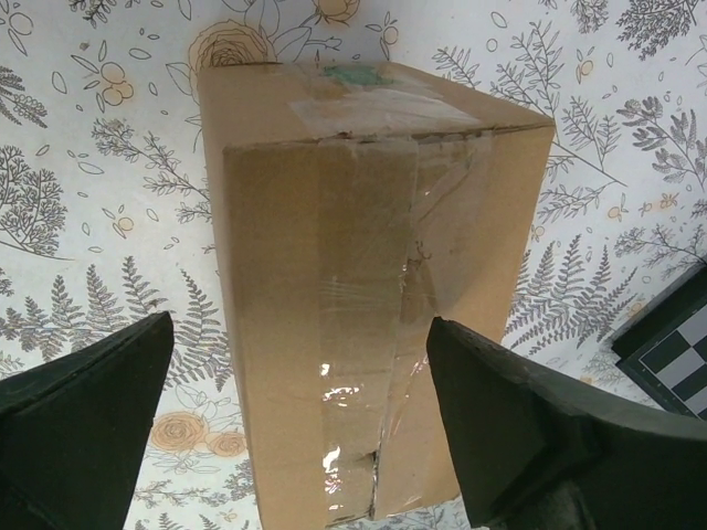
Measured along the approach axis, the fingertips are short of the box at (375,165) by 1.3 centimeters.
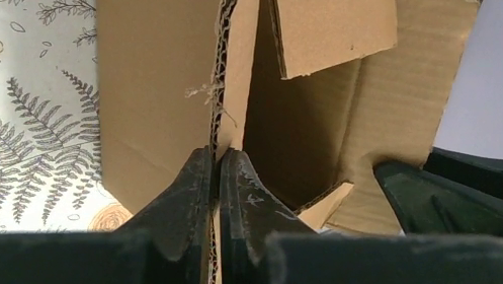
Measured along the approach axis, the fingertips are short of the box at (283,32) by 3.5 centimeters.
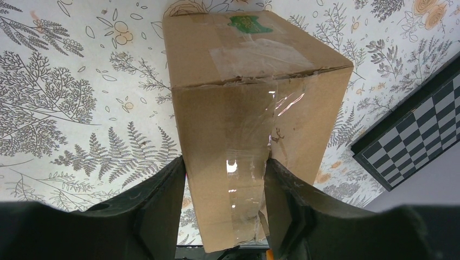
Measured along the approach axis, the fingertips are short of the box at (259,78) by 0.6 centimeters.
